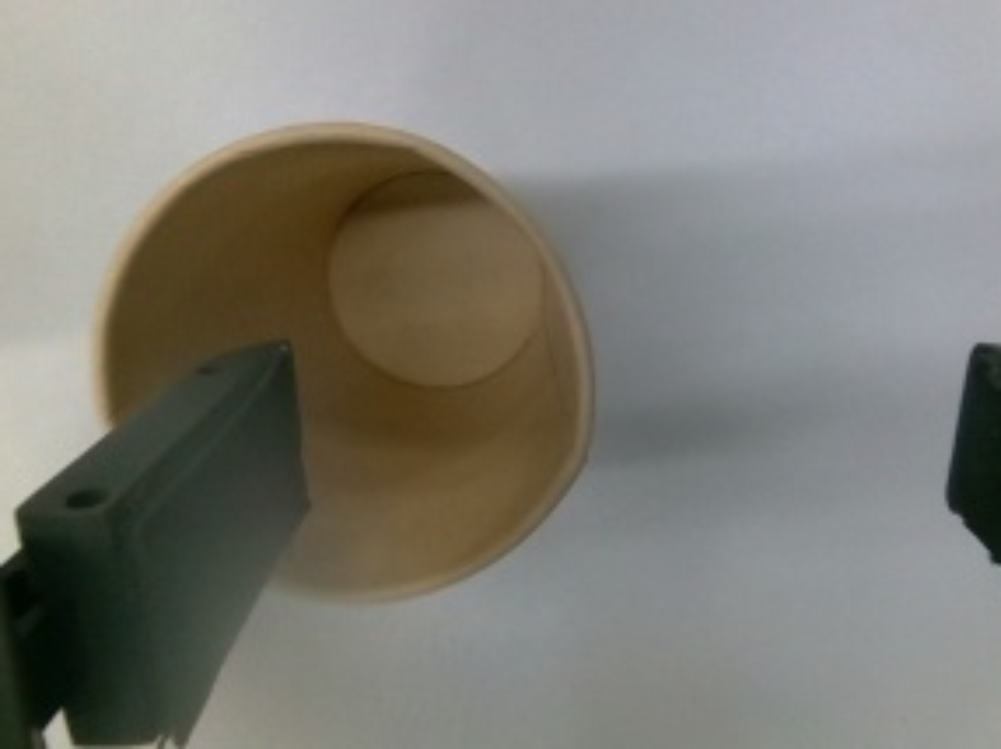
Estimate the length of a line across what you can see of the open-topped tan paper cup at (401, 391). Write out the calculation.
Physical size ≈ 7.1 cm
Edge pixels: (176, 185), (540, 518)
Size in the image = √((540 − 176)² + (518 − 185)²) = 493 px
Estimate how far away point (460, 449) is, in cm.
15.6
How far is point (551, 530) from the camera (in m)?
0.207
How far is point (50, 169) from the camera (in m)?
0.186
